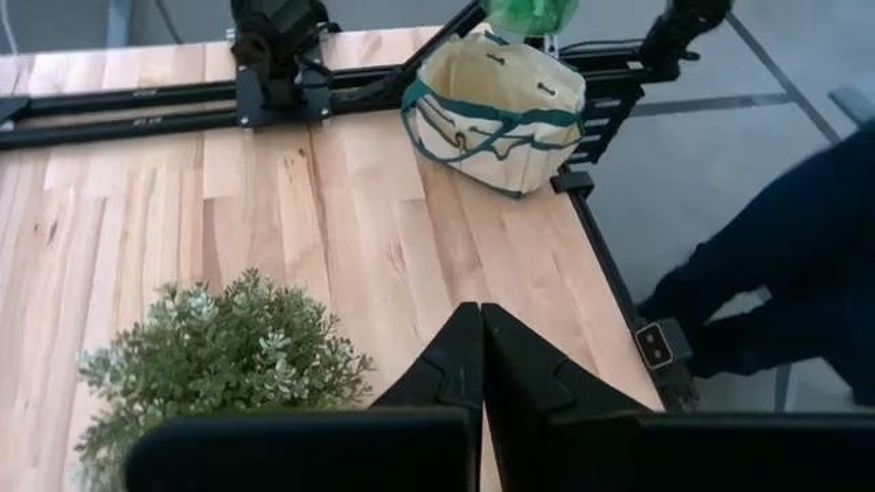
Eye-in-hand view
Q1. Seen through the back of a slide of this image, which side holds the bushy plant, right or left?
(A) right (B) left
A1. A

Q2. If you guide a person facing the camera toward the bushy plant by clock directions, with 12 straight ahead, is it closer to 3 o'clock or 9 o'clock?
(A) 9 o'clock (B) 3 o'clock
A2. B

